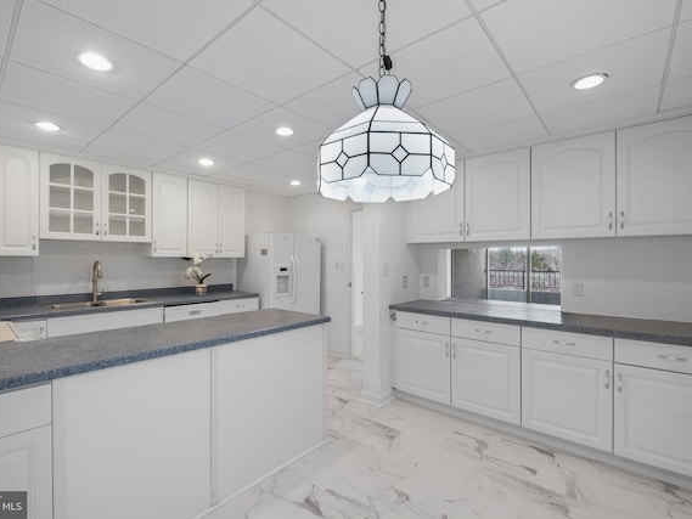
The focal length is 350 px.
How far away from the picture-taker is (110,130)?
253 cm

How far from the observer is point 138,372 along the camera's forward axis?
1482 mm

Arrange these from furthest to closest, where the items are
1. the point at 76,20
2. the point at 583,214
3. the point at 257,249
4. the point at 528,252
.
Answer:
1. the point at 257,249
2. the point at 528,252
3. the point at 583,214
4. the point at 76,20

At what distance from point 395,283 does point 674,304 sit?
2.05 meters

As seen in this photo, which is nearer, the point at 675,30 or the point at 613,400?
the point at 675,30

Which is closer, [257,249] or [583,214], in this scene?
[583,214]

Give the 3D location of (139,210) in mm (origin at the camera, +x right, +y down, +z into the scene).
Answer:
(-2245, -527, 3647)

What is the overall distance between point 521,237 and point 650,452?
162 centimetres

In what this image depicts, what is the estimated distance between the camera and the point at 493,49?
1.59m

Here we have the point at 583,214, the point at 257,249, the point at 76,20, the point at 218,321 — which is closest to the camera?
the point at 76,20

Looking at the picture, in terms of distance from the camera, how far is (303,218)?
5230mm

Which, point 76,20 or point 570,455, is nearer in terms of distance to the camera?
point 76,20

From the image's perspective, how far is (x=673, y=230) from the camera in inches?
94.0

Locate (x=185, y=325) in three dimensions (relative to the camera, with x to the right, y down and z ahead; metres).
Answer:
(-0.97, 0.39, 2.03)

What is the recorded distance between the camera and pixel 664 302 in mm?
2613

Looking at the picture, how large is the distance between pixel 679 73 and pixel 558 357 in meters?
1.78

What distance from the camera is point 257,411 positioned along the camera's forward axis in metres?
1.96

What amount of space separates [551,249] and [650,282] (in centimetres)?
81

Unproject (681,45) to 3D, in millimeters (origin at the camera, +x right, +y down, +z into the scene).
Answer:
(1474, -944, 1588)

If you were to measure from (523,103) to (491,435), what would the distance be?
7.80ft

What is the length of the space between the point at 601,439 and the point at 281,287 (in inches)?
132

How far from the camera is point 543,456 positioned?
8.04 feet

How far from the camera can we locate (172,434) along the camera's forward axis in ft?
5.22
